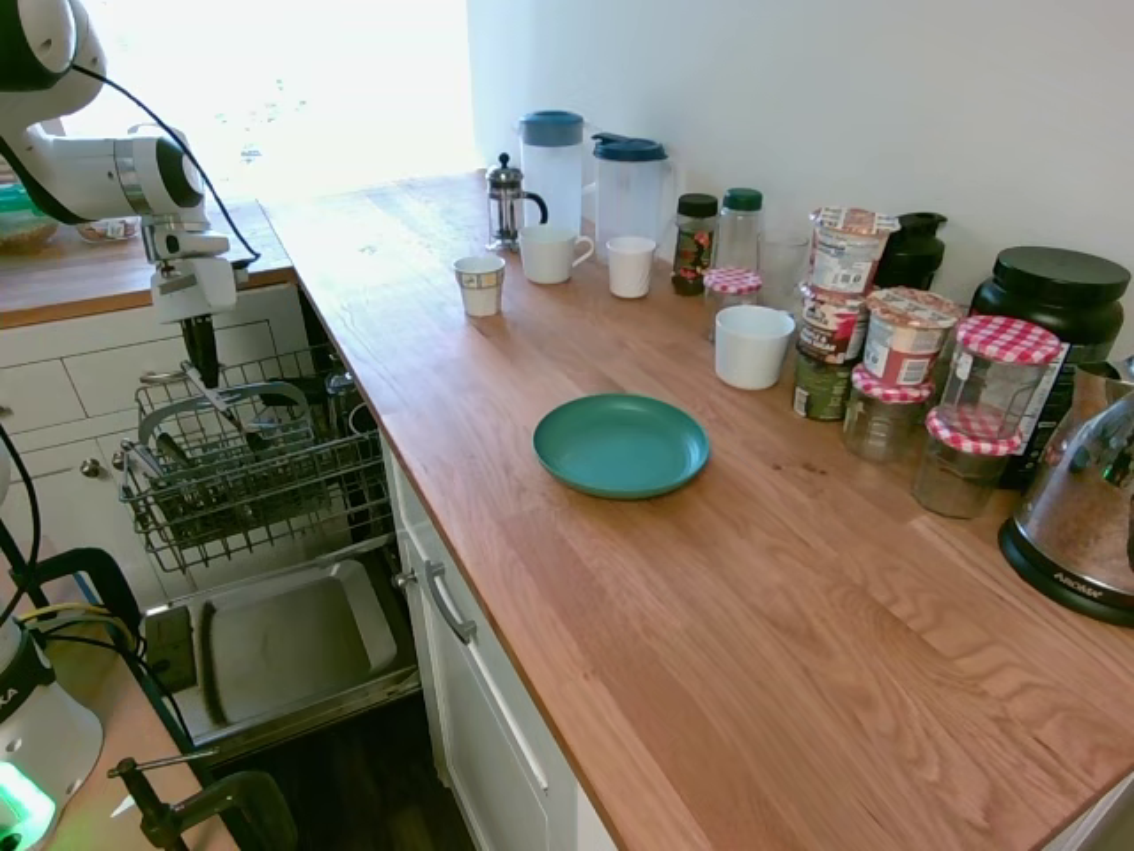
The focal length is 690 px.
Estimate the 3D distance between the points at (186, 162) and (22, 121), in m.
0.204
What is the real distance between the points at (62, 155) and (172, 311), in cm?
23.4
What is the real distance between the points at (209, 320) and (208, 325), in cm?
0.8
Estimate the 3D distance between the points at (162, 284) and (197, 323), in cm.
10.5
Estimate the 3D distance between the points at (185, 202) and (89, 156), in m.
0.105
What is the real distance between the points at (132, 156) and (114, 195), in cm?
5.2
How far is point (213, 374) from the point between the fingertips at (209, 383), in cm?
1.7
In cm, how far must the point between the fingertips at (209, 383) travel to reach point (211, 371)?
2.2
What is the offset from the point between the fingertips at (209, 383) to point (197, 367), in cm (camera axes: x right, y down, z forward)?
-1.3, -2.2, -1.0
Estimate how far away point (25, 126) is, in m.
0.687
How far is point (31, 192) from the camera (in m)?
0.795
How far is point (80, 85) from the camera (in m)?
0.640
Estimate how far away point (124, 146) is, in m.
0.818
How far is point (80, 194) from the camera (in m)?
0.815
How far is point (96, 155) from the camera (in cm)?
81.0
